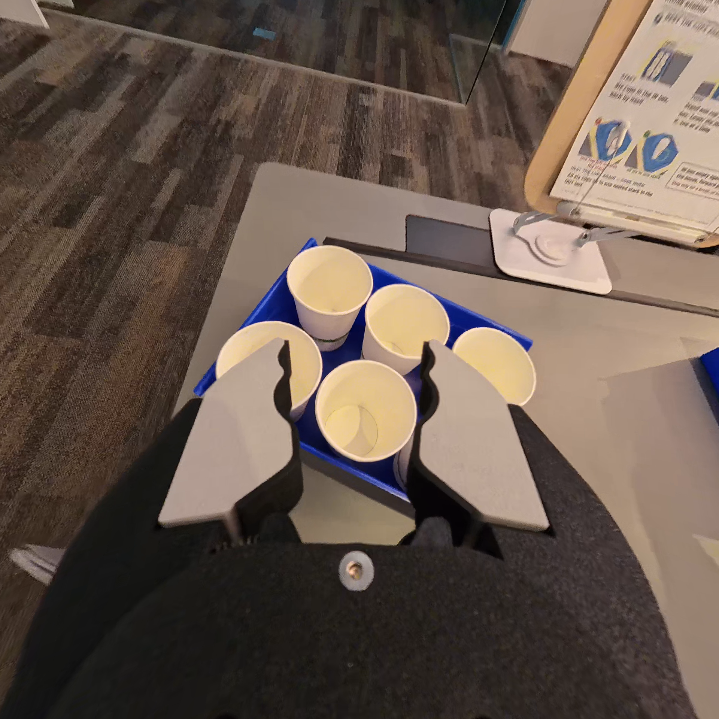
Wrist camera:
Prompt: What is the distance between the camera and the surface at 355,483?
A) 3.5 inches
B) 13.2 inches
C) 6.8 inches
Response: B)

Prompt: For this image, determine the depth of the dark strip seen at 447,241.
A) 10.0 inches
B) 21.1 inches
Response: B)

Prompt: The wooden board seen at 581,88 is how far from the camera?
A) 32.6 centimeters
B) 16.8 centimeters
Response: A)

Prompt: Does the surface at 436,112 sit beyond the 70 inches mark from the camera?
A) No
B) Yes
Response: B)

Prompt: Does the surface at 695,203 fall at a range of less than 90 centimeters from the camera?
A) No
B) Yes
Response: B)

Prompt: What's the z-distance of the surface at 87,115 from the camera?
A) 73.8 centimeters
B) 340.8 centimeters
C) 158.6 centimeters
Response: C)

